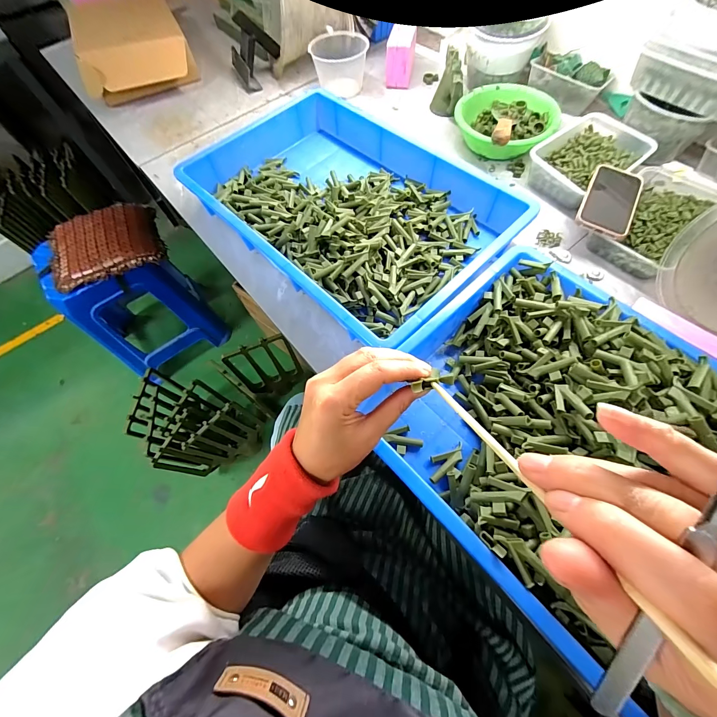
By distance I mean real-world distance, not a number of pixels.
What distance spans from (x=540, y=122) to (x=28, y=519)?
186.9cm

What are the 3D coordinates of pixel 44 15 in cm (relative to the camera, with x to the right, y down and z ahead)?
(-129.0, -140.8, 130.6)

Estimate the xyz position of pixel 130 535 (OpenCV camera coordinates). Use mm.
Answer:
(-902, 703, 1262)

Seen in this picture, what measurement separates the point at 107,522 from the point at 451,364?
4.829 ft

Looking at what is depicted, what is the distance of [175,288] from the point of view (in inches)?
42.51

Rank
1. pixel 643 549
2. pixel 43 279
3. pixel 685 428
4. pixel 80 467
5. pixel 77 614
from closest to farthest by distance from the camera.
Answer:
pixel 643 549, pixel 77 614, pixel 685 428, pixel 43 279, pixel 80 467

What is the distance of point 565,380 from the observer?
38.6 cm

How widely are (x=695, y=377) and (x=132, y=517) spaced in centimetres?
168.8

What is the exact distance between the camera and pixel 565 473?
129 mm

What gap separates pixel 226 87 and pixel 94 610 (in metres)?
1.10

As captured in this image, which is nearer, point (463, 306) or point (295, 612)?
point (295, 612)

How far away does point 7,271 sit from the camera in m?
1.48

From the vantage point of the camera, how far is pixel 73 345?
4.367 feet

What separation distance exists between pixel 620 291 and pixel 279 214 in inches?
23.87

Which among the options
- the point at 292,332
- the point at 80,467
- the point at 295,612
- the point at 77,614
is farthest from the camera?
the point at 80,467

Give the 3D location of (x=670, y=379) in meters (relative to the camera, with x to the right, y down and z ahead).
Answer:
(0.347, 0.023, 0.353)

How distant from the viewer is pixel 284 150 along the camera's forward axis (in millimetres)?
721

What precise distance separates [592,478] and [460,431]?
1.061 feet

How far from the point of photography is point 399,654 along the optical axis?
0.30m

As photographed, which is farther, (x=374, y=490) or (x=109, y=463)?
(x=109, y=463)

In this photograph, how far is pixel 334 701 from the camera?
20.6 centimetres

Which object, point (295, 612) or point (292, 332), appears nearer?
point (295, 612)

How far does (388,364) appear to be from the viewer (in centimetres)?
23.8
